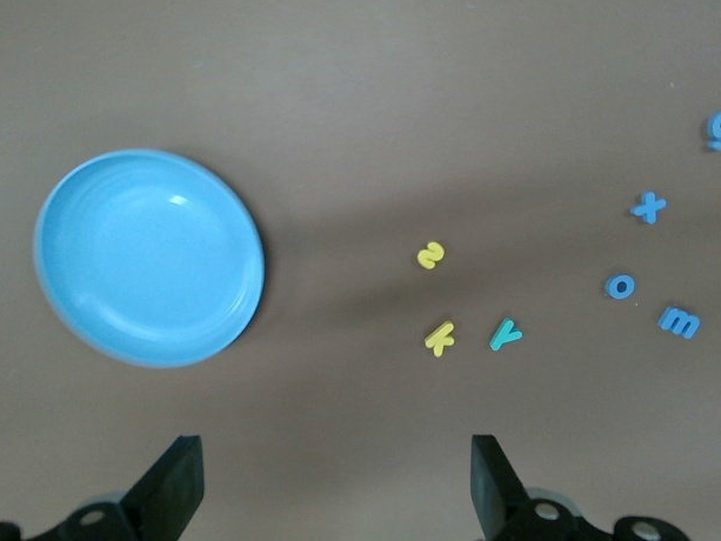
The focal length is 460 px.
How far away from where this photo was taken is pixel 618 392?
0.477 m

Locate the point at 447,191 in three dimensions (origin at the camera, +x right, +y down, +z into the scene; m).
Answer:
(0.080, -0.073, 0.417)

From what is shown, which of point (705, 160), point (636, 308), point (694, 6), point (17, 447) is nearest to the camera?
point (694, 6)

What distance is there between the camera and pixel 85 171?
388mm

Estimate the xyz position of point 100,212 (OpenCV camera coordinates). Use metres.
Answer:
(-0.234, -0.052, 0.411)

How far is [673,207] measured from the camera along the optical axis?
16.68 inches

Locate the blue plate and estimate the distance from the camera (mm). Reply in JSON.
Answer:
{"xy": [151, 258], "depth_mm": 424}

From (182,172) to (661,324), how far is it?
1.578 ft

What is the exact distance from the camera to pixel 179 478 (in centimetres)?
13.2

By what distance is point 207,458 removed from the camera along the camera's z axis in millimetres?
490

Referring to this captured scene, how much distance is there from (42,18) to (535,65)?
0.411 m

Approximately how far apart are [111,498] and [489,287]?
47.0 centimetres

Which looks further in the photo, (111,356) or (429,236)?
(111,356)

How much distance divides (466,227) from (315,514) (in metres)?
0.361

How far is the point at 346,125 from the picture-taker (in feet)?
1.313

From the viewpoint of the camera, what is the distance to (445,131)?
40.3 centimetres

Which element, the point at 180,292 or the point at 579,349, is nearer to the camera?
the point at 180,292

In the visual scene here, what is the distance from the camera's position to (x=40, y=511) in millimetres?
505
